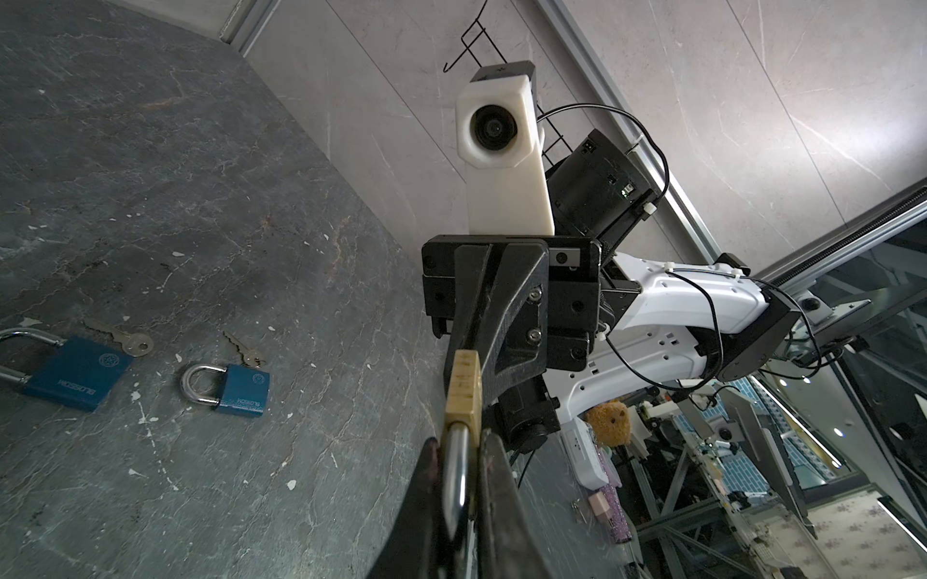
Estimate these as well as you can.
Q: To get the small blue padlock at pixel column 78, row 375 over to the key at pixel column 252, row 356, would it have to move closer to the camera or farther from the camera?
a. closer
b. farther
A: b.
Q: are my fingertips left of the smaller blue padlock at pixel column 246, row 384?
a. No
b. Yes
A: a.
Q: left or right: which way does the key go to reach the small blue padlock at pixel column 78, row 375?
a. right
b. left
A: b.
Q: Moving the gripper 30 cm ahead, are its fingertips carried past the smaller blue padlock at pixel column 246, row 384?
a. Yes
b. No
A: a.
